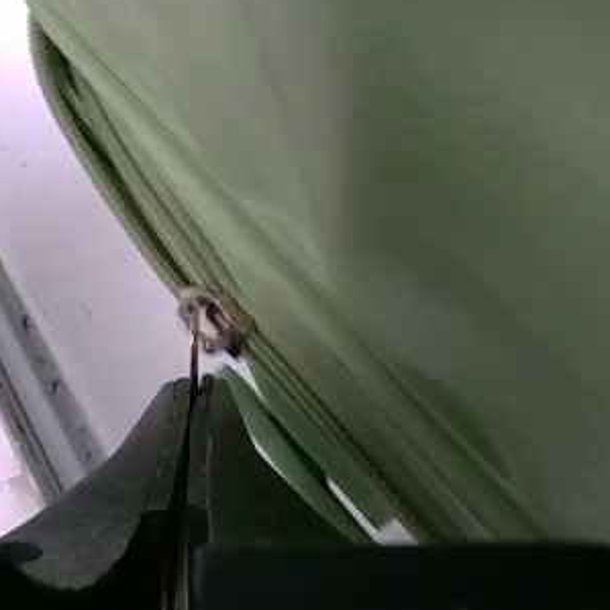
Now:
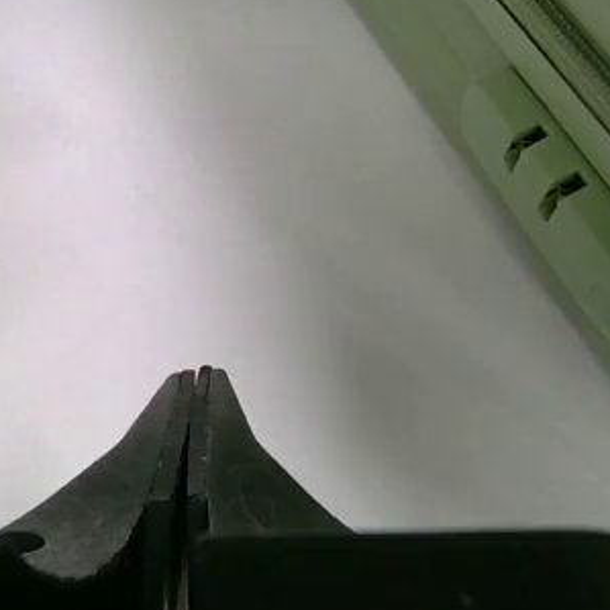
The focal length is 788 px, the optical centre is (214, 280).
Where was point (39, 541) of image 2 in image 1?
on the gripper
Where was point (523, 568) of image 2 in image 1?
on the gripper
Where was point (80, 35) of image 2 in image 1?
out of view
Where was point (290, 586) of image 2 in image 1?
on the gripper
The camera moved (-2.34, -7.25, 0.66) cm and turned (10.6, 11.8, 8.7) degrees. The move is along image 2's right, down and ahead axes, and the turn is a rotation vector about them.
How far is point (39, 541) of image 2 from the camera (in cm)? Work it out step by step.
In image 1: it moves with the camera, so can't triangulate
Depth by eye ≈ 7.2 cm
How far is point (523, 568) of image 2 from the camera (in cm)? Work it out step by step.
In image 1: it moves with the camera, so can't triangulate
Depth by eye ≈ 2.9 cm
